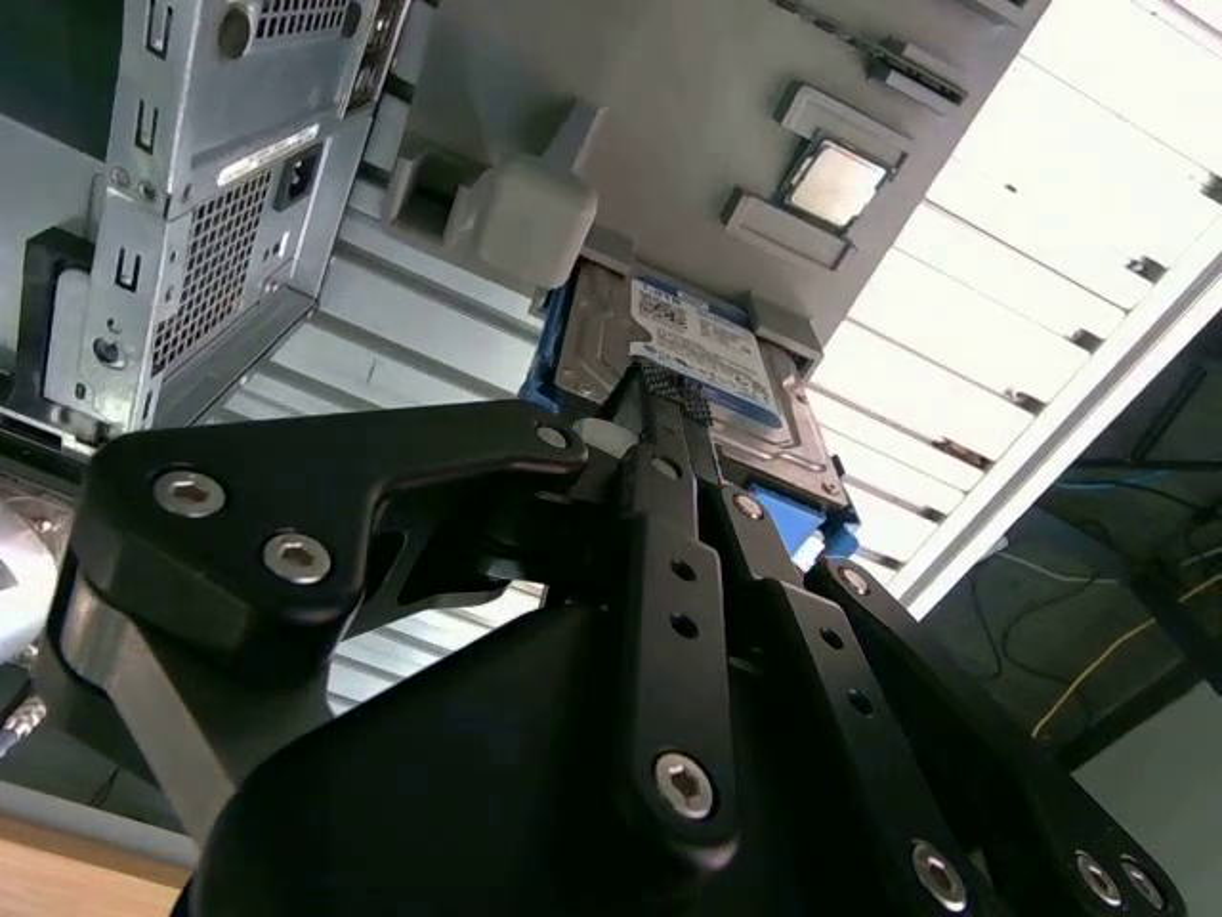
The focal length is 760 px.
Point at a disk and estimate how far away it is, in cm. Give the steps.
Location: (716, 365)
Endpoints: (567, 315), (817, 426)
Span in pixels = sqrt((817 - 567)^2 + (426 - 315)^2) = 274 px
True span ≈ 10.0 cm
Depth = focal length * true span / span in pixels = 760 * 10.0 / 274 = 27.7 cm
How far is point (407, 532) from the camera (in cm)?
9.7
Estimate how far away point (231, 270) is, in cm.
28.5
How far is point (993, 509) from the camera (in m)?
0.427
